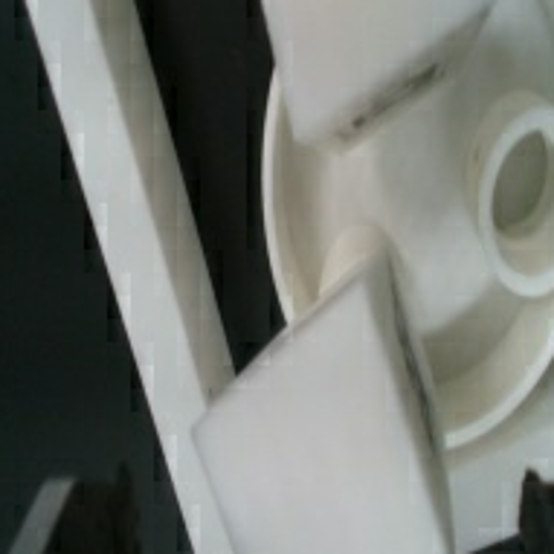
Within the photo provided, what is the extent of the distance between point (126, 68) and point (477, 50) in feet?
0.394

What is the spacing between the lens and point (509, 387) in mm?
147

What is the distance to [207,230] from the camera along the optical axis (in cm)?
18.7

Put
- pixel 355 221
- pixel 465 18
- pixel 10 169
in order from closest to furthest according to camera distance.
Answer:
pixel 465 18 < pixel 355 221 < pixel 10 169

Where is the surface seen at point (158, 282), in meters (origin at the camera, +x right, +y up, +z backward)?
(-0.041, -0.001, -0.162)

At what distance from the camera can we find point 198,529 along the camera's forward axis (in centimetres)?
18.0

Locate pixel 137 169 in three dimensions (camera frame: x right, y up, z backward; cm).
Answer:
(-4.6, 2.0, -15.5)

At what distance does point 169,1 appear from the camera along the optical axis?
171mm

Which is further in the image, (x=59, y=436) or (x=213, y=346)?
(x=59, y=436)

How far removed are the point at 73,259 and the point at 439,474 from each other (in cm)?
16.1

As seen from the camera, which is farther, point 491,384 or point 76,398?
point 76,398

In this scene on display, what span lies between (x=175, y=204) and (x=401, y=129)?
8.5 centimetres

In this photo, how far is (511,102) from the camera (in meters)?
0.147

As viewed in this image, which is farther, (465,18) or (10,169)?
(10,169)

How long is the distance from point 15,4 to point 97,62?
5.6 cm

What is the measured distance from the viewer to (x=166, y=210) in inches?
6.60

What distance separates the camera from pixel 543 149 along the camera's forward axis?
157 millimetres

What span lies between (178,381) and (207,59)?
0.224 ft

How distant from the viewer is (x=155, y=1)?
6.76 inches

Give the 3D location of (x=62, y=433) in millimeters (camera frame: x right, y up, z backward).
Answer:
(-99, -41, -219)

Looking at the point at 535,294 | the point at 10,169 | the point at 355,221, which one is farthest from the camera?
the point at 10,169

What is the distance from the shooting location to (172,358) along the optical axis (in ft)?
0.547

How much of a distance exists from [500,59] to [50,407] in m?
0.205
